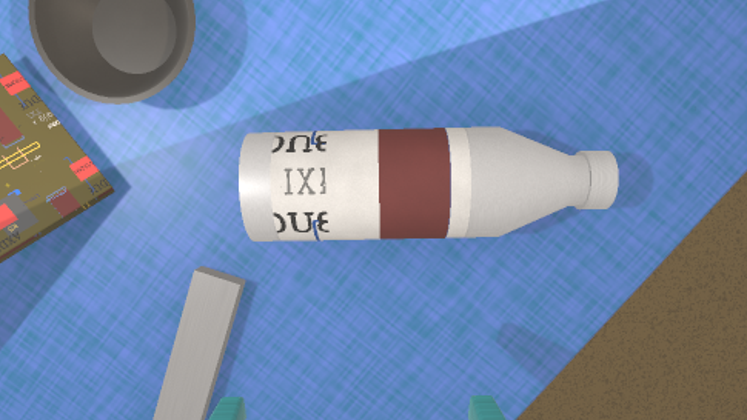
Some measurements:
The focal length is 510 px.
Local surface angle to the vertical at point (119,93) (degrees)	32
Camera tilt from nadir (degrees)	5
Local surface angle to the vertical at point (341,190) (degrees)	89
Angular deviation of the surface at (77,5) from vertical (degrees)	39
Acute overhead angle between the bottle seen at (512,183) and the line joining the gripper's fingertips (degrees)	1
